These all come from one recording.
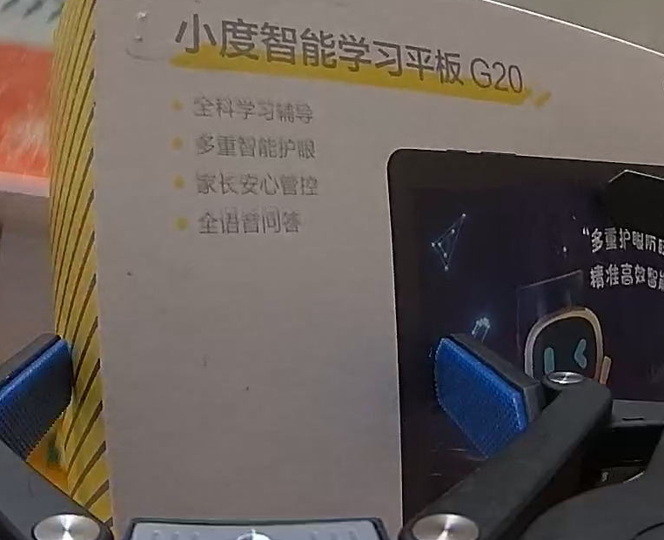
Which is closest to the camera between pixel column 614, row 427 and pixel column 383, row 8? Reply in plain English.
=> Closer: pixel column 614, row 427
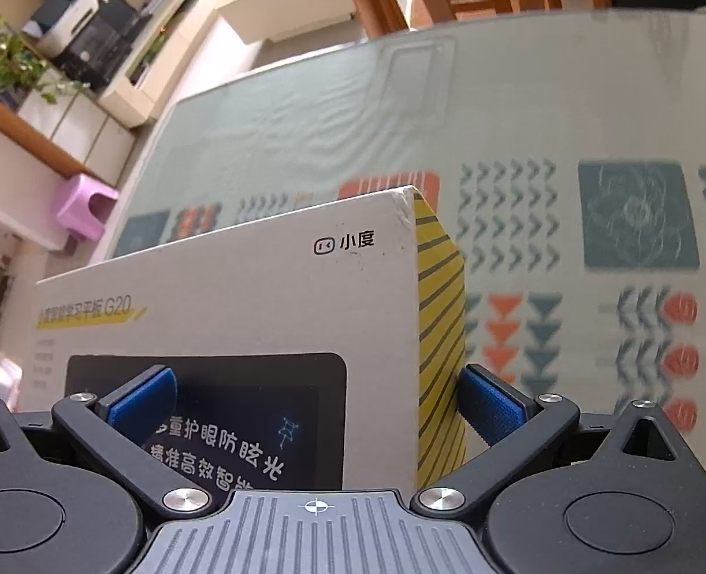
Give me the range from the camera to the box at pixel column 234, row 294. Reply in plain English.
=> It's about 0.127 metres away.
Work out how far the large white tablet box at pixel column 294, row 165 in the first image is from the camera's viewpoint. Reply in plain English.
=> It's 0.136 metres away.
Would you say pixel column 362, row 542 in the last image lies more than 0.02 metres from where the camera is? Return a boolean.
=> true
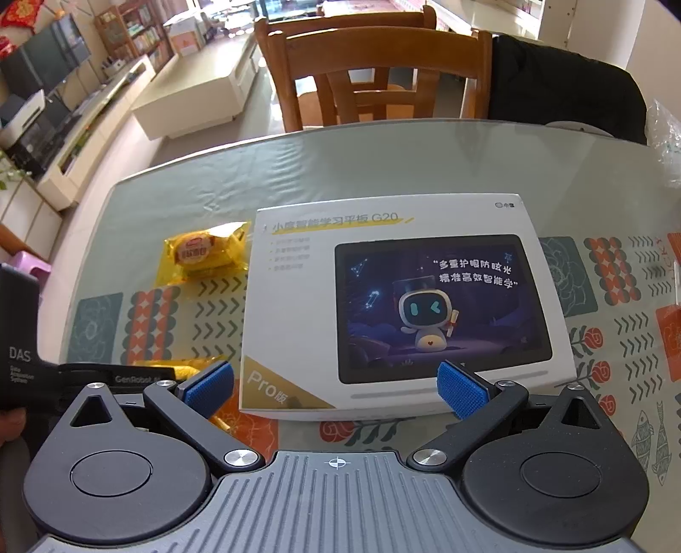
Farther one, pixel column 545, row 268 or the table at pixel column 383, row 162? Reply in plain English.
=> Farther: the table at pixel column 383, row 162
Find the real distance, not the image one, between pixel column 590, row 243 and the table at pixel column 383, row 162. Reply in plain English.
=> Around 0.291 metres, point to point.
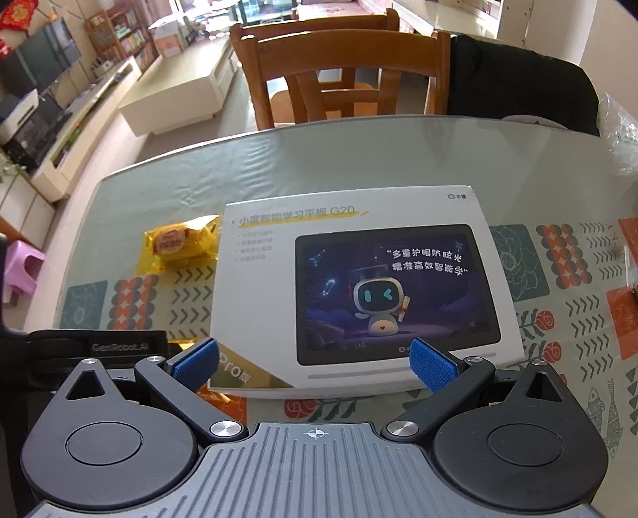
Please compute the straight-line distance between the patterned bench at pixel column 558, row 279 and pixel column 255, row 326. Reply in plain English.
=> Best guess: 0.351 metres.
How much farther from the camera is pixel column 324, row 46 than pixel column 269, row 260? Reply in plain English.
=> I'd say 0.198 metres.
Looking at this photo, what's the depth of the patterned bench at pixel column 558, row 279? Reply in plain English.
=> 0.278 metres from the camera.
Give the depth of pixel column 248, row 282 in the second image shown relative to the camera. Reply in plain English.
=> It's 0.125 metres away.
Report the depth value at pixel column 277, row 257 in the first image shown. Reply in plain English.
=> Approximately 0.132 metres.
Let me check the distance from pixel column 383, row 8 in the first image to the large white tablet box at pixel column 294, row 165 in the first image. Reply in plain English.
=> That's roughly 0.049 metres.
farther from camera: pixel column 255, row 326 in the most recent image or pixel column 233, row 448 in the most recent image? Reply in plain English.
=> Pixel column 255, row 326 in the most recent image is further away.
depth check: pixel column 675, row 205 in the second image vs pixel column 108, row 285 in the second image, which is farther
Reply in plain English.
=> That would be pixel column 675, row 205 in the second image.
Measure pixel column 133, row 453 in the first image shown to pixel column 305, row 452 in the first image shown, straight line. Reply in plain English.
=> That's roughly 0.036 metres.
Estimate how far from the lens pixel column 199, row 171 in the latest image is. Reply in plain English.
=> I'd estimate 0.412 metres.
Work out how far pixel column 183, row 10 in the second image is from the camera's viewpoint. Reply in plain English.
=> It's 2.329 metres away.
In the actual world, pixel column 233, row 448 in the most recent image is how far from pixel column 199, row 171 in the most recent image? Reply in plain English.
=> Best guess: 0.438 metres.
